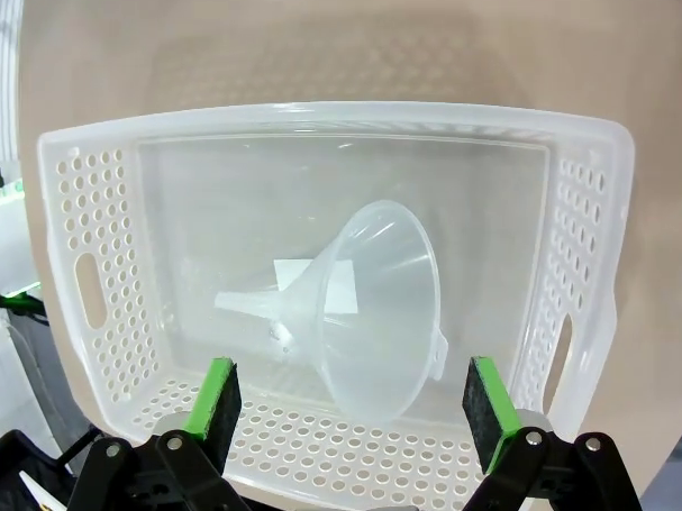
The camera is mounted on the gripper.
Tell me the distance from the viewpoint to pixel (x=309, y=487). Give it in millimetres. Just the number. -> 214
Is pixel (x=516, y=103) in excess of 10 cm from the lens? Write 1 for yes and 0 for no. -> 1
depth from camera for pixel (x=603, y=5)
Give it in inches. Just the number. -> 5.8
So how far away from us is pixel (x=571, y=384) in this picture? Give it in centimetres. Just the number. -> 14.5
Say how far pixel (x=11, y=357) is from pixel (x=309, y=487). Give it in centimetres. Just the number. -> 278.7
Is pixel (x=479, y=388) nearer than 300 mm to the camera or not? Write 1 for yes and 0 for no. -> 1
